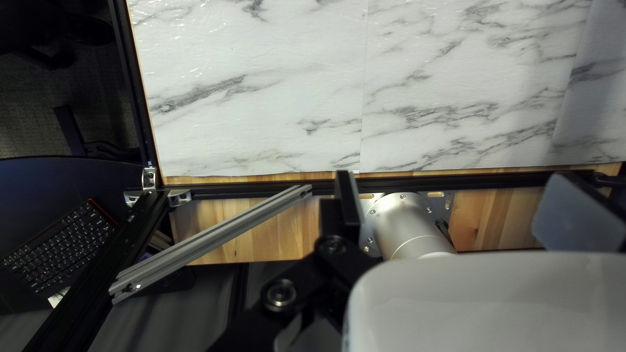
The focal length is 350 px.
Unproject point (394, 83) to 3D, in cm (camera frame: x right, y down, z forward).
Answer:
(12.8, -13.4, 49.4)

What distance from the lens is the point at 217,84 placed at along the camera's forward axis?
478 mm

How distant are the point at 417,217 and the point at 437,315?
45.8cm

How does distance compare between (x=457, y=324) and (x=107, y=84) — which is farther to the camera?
(x=107, y=84)

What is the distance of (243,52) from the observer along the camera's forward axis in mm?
463

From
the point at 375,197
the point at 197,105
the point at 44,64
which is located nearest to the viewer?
the point at 197,105

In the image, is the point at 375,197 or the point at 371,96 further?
the point at 375,197

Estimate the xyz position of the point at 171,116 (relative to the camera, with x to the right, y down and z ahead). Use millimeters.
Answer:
(-191, -86, 492)

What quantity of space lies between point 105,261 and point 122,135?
117.0cm

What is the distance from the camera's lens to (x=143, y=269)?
0.371m

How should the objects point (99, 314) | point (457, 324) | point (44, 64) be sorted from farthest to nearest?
point (44, 64) > point (99, 314) > point (457, 324)

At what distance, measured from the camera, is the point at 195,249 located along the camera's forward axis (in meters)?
0.402

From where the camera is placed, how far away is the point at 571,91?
52.1cm

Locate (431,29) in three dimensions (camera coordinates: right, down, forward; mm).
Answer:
(172, -200, 468)

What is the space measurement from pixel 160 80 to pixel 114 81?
999mm

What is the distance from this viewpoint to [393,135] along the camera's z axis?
0.527 meters

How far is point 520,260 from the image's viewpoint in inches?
2.98

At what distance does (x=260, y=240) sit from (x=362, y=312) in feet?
1.778

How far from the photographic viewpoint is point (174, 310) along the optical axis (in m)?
0.942

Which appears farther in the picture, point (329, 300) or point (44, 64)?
point (44, 64)

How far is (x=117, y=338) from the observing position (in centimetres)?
86.8

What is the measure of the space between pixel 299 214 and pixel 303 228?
29 mm

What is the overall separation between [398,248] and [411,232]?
0.029 metres
